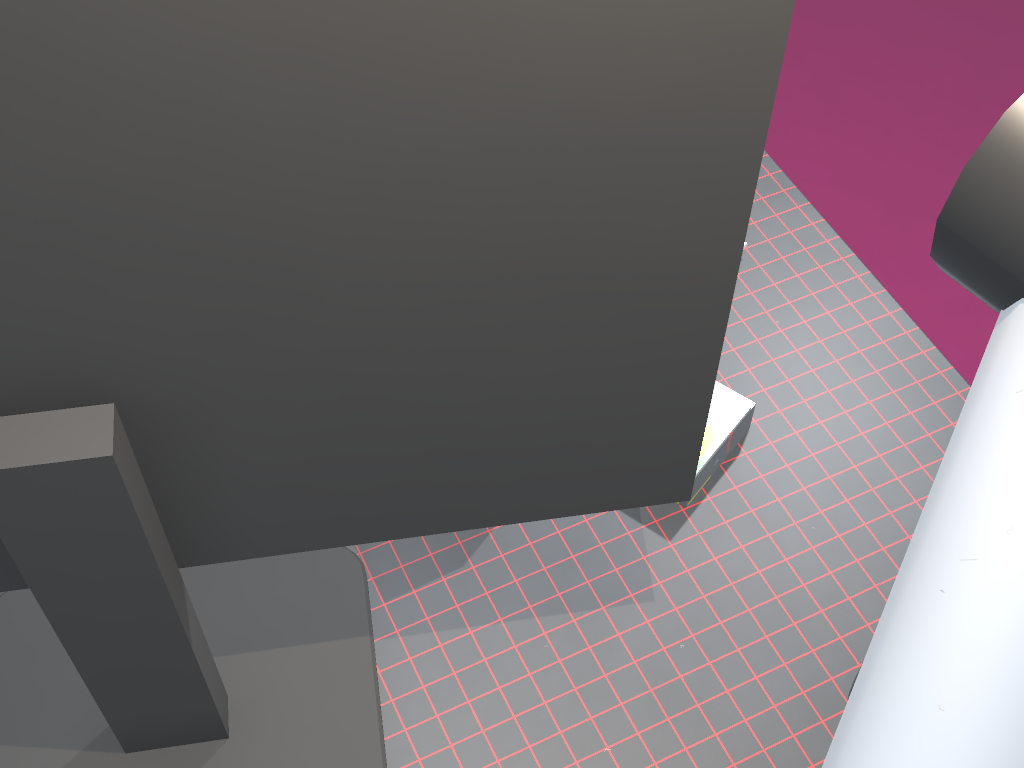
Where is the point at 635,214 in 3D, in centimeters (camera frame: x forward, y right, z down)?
(48.0, 4.5, -6.2)

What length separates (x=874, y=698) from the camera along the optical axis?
0.346 meters

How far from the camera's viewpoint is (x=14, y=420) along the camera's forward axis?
510 millimetres

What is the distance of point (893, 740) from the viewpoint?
13.27 inches

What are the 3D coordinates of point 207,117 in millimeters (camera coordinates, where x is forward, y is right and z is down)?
(415, -95, -84)

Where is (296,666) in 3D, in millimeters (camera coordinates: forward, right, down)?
(740, -121, 158)

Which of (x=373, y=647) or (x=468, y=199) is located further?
(x=373, y=647)

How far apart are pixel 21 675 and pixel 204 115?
0.442 metres

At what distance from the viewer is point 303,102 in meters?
0.416

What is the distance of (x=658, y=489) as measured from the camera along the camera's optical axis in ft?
2.076

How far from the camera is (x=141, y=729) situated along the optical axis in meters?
0.689

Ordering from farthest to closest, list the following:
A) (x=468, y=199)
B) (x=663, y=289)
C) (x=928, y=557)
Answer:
(x=663, y=289) → (x=468, y=199) → (x=928, y=557)

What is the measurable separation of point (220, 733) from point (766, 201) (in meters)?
0.546

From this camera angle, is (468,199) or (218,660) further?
(218,660)

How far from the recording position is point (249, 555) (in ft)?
2.039

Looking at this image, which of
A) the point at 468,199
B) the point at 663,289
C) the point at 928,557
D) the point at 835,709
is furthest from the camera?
the point at 835,709

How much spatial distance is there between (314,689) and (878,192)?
1.563 m

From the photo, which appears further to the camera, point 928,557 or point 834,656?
point 834,656

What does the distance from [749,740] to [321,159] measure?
0.441 meters

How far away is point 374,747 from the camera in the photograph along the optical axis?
2.335 ft

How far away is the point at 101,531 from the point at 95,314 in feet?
0.351

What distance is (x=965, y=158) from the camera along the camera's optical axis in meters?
2.108
